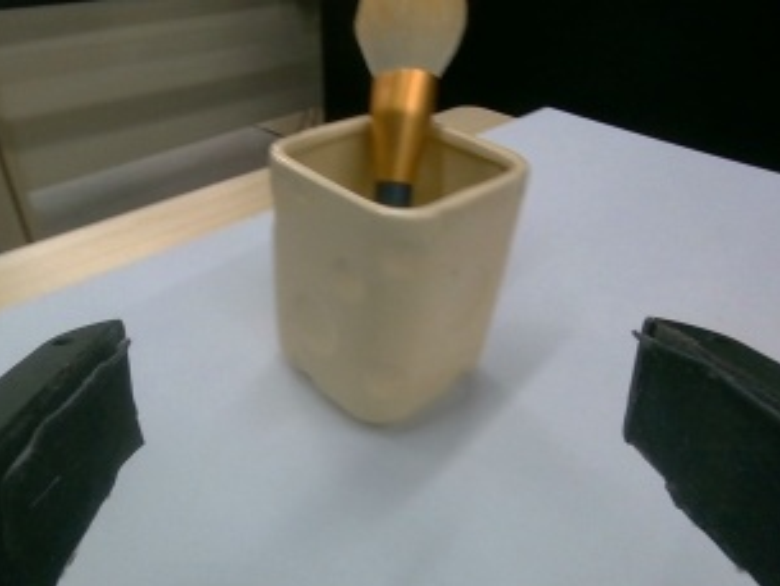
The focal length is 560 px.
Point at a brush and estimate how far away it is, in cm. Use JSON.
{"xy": [410, 31], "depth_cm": 22.2}
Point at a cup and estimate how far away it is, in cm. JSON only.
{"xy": [387, 275], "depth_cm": 19.2}
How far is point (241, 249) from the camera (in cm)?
36.0
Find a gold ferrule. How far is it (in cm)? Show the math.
Pixel: (407, 85)
Edge pixels: (404, 70), (404, 182)
Span in the image = 182 - 70 = 112 px
True span ≈ 4.5 cm
Depth = focal length · true span / span in the image = 560 · 4.5 / 112 = 22.5 cm
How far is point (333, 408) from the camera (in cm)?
25.5
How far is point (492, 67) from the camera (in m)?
1.09
